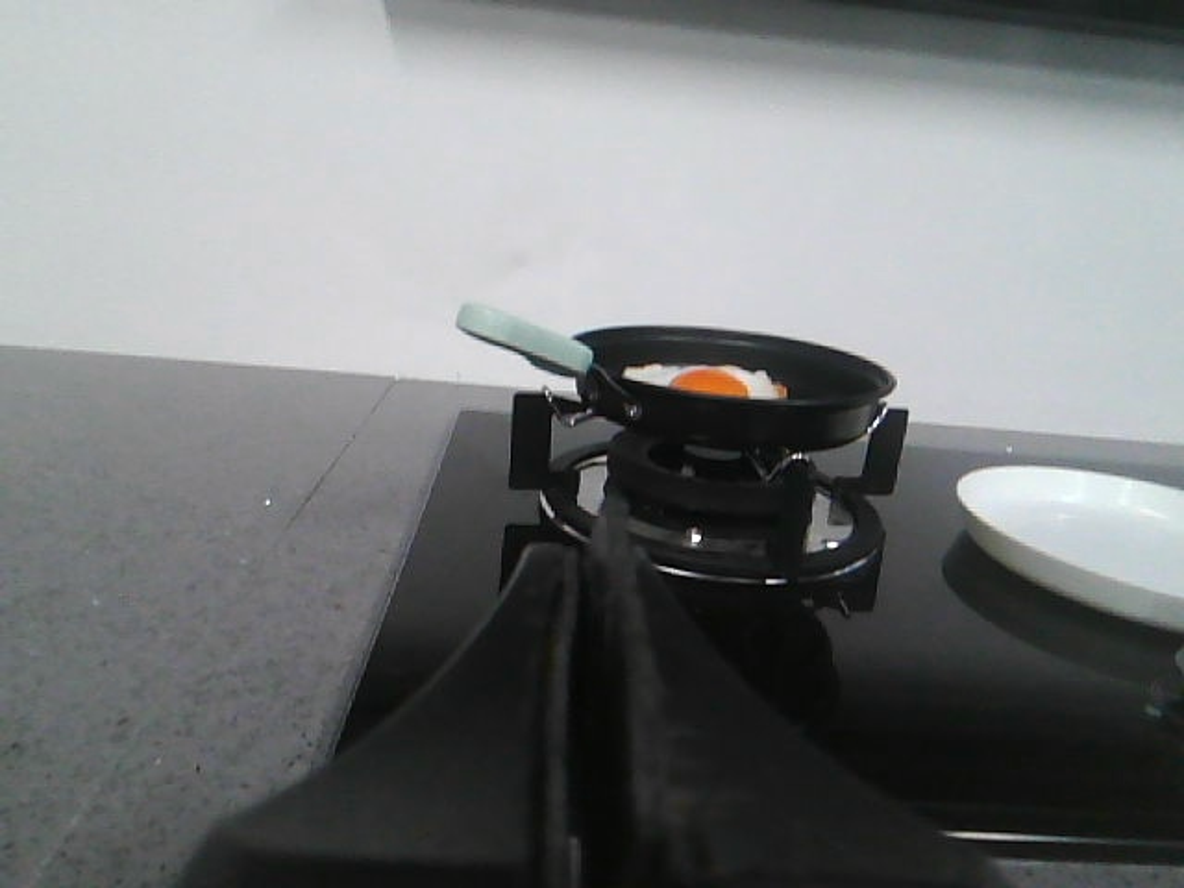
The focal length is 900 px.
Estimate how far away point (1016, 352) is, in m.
0.75
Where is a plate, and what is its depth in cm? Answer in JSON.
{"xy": [1096, 537], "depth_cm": 49.3}
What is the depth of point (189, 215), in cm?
69.1
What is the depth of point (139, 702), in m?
0.29
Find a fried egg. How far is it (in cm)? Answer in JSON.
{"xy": [729, 380], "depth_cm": 44.8}
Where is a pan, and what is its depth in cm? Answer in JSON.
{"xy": [833, 407], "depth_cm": 38.8}
